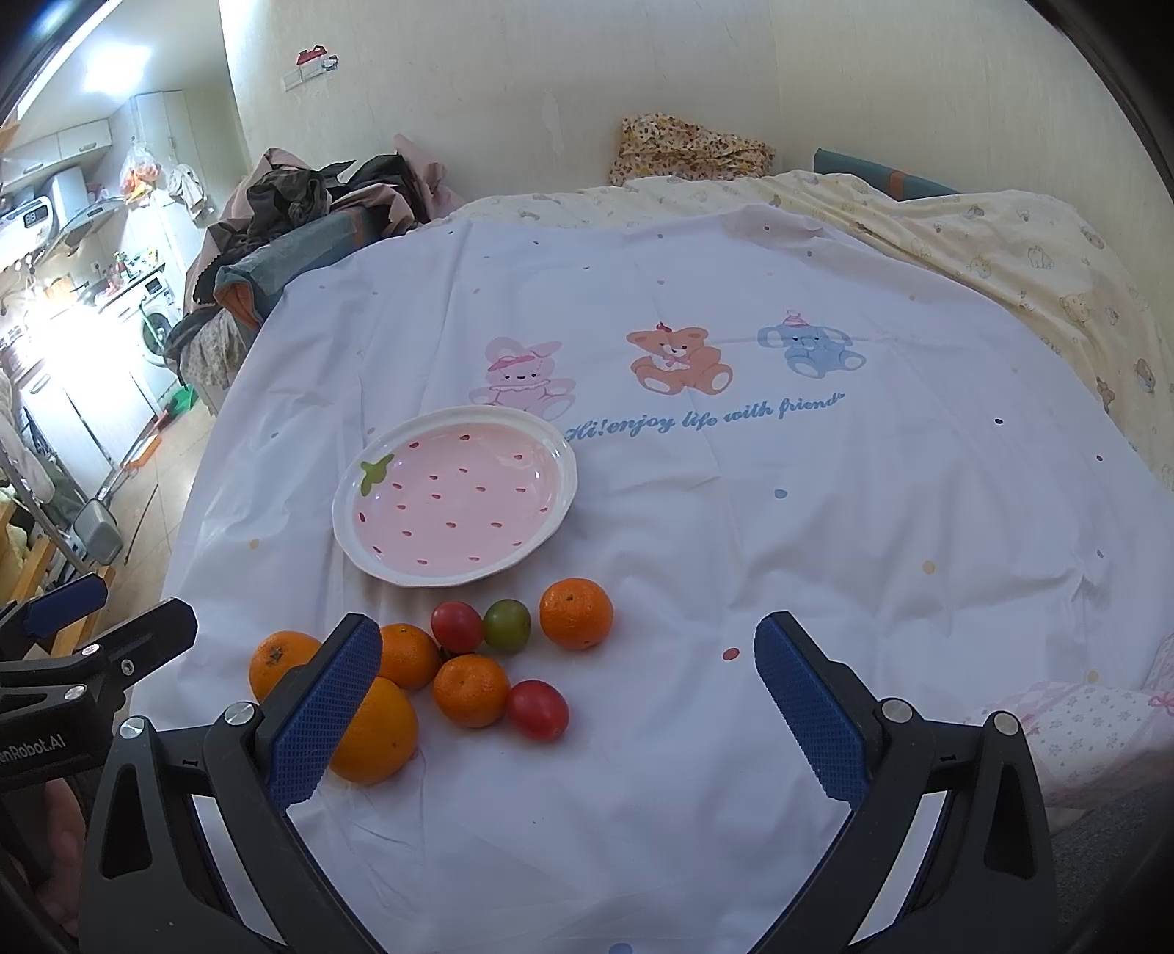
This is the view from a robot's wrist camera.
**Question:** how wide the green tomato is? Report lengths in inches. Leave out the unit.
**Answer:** 1.1

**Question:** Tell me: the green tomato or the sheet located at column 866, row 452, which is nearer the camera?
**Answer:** green tomato

